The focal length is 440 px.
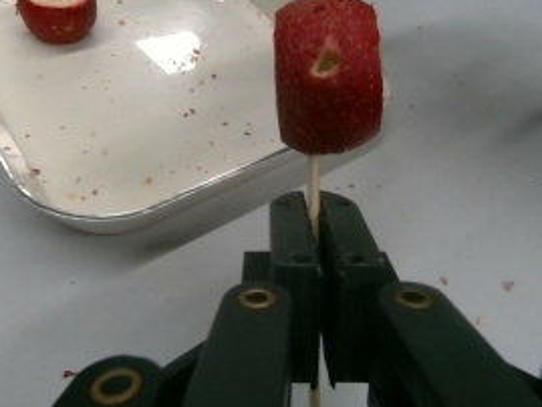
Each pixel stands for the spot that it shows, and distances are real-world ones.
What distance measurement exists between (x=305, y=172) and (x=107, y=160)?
7.2 cm

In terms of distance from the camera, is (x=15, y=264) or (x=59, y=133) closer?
(x=15, y=264)

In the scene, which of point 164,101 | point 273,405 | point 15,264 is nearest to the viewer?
point 273,405

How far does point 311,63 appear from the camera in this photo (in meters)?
0.075

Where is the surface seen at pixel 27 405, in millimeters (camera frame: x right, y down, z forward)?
(-59, 49, 104)

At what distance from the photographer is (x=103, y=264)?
130 mm

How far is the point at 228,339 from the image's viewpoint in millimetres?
60

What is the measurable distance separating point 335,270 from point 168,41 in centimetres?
15.7

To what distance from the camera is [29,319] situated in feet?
0.381

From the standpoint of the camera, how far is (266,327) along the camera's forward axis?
2.47 inches

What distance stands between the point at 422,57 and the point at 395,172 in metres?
0.094

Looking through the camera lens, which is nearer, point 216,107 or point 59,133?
point 59,133

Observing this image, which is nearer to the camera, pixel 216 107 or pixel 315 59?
pixel 315 59

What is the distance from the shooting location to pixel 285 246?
8.2 centimetres

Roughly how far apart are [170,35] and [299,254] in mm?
156

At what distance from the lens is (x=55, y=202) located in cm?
13.6

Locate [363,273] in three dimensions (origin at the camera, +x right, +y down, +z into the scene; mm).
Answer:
(15, 12, 73)

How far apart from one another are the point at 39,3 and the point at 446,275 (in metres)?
0.181

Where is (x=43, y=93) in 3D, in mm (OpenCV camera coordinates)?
(-85, -41, 162)

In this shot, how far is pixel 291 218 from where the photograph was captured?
0.300ft

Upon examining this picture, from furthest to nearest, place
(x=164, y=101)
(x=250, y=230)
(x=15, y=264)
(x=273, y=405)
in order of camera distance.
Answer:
(x=164, y=101)
(x=250, y=230)
(x=15, y=264)
(x=273, y=405)

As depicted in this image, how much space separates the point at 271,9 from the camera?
8.75 inches

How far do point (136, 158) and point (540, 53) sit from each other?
256mm
